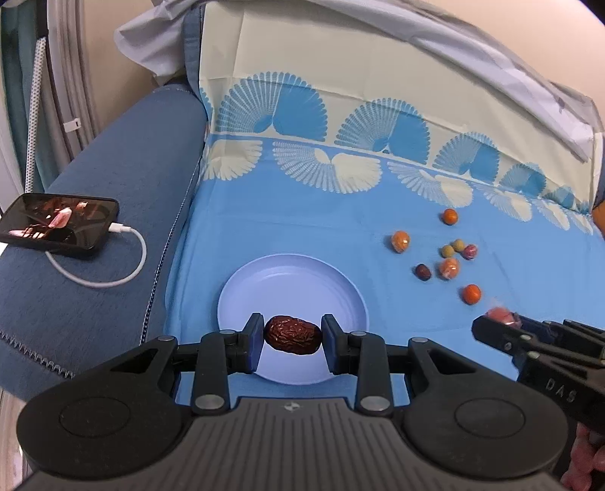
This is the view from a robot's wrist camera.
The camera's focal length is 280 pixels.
I need the depth offset of the blue patterned cloth at (x=340, y=227) relative to the wrinkled dark red date at (x=292, y=334), please. 39.9 cm behind.
If I'm looking through this camera, how far away is the phone at (x=61, y=225)? It's 21.5 cm away.
How far into the scene is the pale blue plate at (x=295, y=276), counting from the camera? About 42.6 cm from the camera.
the depth at point (x=61, y=284)? I'd say 19.3 cm.
